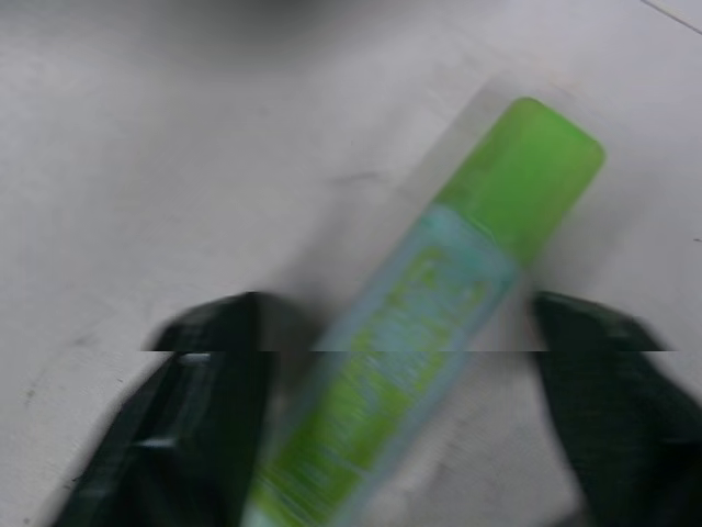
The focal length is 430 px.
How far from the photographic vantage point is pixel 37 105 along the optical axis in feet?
0.374

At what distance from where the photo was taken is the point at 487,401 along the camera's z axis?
9.5 centimetres

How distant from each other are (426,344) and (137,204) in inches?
3.06

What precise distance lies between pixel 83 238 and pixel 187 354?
2.26 inches

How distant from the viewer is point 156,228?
107 millimetres

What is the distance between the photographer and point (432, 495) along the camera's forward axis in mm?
92

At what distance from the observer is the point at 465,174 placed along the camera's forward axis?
0.099m

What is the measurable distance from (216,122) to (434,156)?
57mm

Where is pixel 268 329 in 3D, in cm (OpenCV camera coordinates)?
(-1.8, 1.5, 10.0)

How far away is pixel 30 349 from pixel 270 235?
62 millimetres

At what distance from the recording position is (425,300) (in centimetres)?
9.1

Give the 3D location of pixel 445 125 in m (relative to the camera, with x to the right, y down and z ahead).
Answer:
(0.026, -0.035, 0.111)

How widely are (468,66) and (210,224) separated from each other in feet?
0.261

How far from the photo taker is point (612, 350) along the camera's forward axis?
0.071m

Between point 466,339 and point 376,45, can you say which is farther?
point 376,45

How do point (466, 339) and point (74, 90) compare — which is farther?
point (74, 90)

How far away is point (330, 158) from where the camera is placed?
0.110 meters

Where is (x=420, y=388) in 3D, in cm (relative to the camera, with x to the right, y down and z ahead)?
(1.5, 2.6, 8.9)

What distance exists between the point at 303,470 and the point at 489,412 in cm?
4.2

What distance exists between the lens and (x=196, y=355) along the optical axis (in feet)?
0.230
